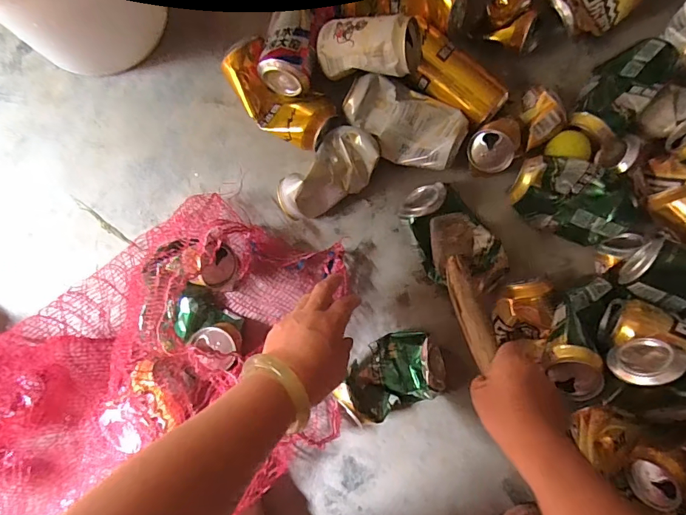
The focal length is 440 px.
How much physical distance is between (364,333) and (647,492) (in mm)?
352

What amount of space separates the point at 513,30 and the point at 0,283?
0.753m

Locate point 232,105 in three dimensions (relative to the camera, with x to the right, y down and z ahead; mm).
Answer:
(-152, -210, 602)

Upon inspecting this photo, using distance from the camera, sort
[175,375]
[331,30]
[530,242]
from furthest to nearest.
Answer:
[530,242], [331,30], [175,375]

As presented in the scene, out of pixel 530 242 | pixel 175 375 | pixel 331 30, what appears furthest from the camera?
pixel 530 242

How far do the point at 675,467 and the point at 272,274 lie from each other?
1.622ft

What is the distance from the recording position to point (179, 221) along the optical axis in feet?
1.704

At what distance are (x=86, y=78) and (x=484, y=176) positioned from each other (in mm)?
552

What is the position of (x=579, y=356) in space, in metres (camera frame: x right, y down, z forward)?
(0.239, 0.100, 0.440)

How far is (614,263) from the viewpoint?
21.23 inches

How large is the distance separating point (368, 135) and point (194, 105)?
0.248 m

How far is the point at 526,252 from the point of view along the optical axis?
0.593 m

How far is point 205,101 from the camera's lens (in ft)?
1.968

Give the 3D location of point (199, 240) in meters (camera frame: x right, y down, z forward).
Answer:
(-0.163, -0.019, 0.494)

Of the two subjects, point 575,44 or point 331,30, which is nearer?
point 331,30

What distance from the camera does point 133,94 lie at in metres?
0.603

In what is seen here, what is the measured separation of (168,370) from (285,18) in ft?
1.440

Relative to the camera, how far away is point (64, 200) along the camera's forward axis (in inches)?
22.79

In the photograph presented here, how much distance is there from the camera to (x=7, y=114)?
59.4cm

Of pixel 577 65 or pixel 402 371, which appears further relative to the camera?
pixel 577 65

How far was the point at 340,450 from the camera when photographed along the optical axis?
55.0 cm

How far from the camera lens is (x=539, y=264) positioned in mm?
592

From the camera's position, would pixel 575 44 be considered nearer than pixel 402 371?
No
